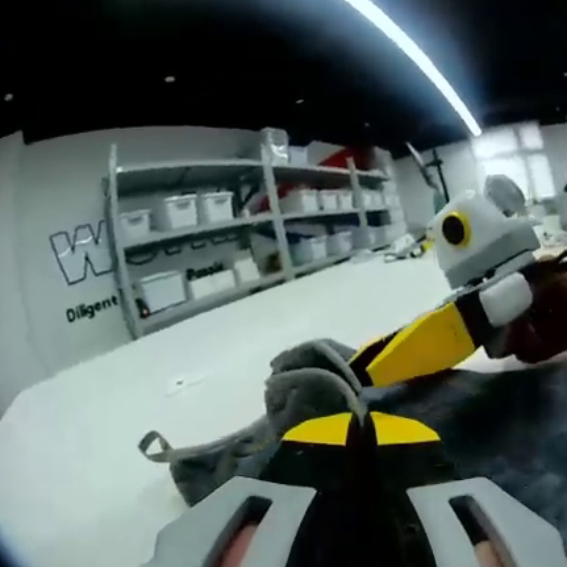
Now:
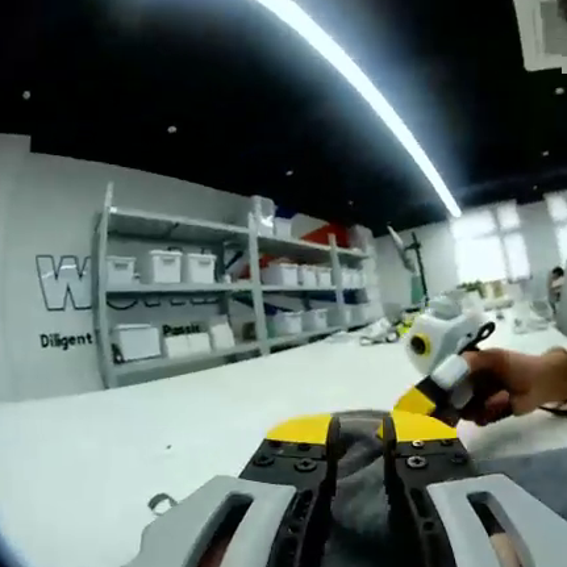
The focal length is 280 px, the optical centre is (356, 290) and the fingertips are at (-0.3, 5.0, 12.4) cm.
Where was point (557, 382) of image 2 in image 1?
out of view
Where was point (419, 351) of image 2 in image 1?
[455, 240]
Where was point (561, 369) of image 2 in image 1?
out of view
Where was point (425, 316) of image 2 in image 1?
[463, 196]
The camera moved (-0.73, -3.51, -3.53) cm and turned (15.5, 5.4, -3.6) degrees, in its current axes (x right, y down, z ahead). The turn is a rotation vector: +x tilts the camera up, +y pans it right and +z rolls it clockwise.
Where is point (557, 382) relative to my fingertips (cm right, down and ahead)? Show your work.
Same point in image 1: out of view, so can't triangulate
Estimated depth: about 22.5 cm
Right of the camera: about 21.0 cm
Down from the camera: about 9.6 cm
From the fingertips = (right, down, depth) - fingertips = (21.0, 9.6, 22.5) - (-0.3, 5.0, 12.4) = (21.3, 4.6, 10.1) cm
Between the fingers? no
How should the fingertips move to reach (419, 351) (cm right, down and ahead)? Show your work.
Same point in image 1: (455, 240)
Lens distortion: too large to triangulate
Estimated depth: about 30.2 cm
Right of the camera: about 7.0 cm
Down from the camera: about 6.9 cm
From the fingertips = (right, down, depth) - fingertips = (7.0, 6.9, 30.2) - (-0.3, 5.0, 12.4) = (7.3, 1.9, 17.8) cm
Between the fingers? no
